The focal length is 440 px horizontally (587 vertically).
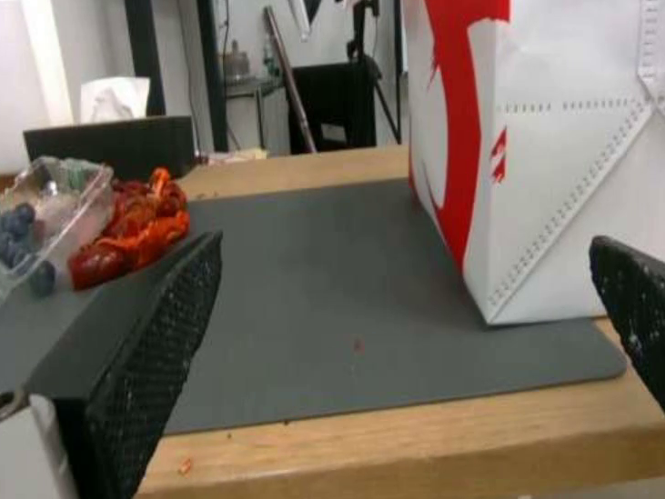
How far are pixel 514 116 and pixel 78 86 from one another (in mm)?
873

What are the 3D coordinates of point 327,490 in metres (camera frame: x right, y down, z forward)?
(-0.001, 0.075, 0.185)

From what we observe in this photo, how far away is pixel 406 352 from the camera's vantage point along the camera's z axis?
24.4cm

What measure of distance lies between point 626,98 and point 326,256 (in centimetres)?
23.8

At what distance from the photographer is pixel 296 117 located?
2796 mm

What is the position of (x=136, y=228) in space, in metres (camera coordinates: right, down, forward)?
(-0.182, -0.015, 0.424)

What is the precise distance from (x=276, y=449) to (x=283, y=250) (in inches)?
8.74

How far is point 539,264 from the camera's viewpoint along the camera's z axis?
0.794ft

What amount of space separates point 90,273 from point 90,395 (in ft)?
1.17

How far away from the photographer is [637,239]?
0.24m

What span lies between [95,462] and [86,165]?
0.42 metres

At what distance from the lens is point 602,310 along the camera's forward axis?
0.25m

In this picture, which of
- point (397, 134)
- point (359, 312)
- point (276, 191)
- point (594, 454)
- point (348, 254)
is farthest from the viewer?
point (397, 134)

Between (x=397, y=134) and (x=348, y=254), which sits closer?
(x=348, y=254)

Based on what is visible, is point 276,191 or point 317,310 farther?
point 276,191

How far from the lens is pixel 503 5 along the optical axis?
0.696ft

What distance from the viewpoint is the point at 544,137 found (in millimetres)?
226

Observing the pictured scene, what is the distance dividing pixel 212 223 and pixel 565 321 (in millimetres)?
376

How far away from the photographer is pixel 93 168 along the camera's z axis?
41.9cm

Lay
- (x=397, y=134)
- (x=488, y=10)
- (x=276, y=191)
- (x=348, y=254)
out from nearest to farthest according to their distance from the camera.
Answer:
1. (x=488, y=10)
2. (x=348, y=254)
3. (x=276, y=191)
4. (x=397, y=134)

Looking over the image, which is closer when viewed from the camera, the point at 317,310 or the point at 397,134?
the point at 317,310

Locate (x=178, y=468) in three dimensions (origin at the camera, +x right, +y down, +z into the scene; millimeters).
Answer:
(-65, 70, 195)

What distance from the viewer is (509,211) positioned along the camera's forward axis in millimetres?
236
